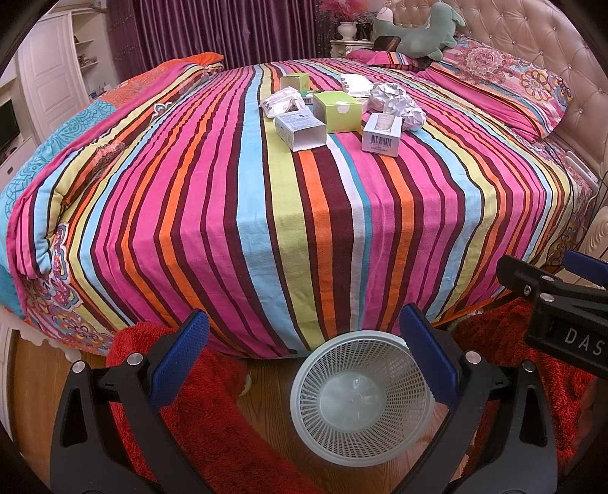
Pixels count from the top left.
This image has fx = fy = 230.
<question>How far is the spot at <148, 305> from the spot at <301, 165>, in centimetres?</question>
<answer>28 cm</answer>
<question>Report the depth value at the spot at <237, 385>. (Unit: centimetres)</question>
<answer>36 cm</answer>
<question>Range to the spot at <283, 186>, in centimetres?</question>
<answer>25 cm</answer>
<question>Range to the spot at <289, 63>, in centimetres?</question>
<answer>108 cm</answer>
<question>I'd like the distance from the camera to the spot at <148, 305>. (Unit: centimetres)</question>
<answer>27 cm</answer>
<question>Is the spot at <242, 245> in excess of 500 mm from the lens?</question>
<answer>no</answer>
